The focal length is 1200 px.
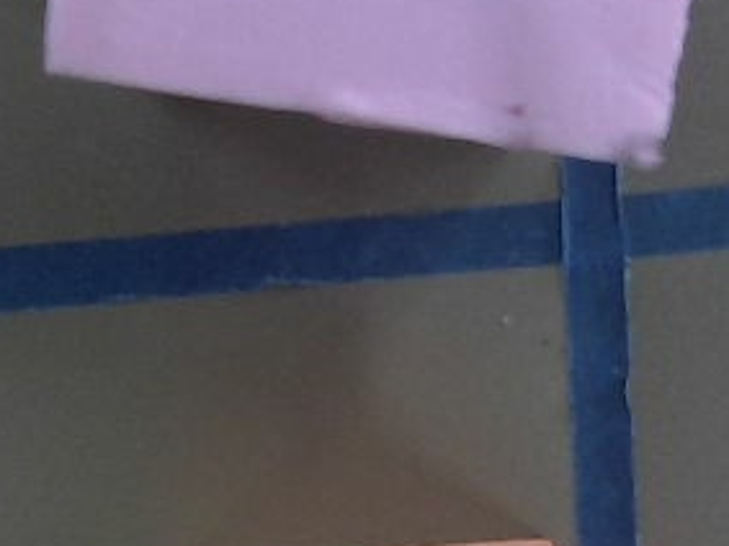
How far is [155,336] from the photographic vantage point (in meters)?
0.178

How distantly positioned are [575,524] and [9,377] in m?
0.090

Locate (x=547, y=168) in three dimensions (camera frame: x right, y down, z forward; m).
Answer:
(0.027, -0.016, 0.180)

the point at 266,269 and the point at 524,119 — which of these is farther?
the point at 266,269

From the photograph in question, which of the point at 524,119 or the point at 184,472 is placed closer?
the point at 524,119

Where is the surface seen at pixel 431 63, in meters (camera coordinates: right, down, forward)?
(0.007, -0.020, 0.116)

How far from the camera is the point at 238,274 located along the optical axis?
0.178 metres

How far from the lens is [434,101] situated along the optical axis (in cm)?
11.7

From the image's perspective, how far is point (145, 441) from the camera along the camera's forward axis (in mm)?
181

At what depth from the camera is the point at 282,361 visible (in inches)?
7.13

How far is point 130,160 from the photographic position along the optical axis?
173 millimetres

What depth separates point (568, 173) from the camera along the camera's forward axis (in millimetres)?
181

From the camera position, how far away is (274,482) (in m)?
0.184

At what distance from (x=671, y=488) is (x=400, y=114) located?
9.9 centimetres

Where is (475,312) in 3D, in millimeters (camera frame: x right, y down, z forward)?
(17, 6, 183)

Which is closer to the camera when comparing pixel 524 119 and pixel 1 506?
pixel 524 119

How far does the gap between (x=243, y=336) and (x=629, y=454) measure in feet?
0.206

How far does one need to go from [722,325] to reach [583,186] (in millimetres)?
31

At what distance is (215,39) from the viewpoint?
114 millimetres

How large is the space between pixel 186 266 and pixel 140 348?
0.014 meters

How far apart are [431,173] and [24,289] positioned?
0.206 ft
